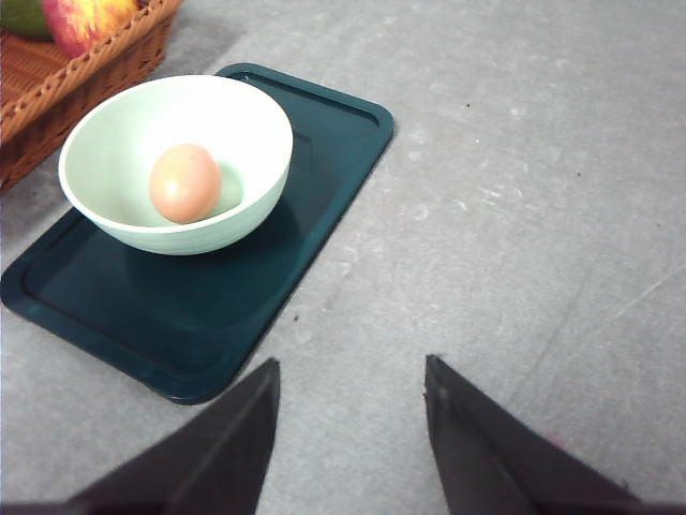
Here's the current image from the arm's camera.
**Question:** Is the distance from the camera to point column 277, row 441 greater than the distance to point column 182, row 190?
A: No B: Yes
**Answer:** A

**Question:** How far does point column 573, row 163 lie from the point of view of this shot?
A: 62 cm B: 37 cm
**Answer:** B

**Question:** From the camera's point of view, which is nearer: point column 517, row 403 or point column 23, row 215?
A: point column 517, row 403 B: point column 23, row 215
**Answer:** A

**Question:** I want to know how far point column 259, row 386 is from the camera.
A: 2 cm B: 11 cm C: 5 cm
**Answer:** B

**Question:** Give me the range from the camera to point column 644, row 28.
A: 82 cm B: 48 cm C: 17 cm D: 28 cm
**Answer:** B

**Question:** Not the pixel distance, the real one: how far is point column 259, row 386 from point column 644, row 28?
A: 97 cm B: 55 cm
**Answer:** B

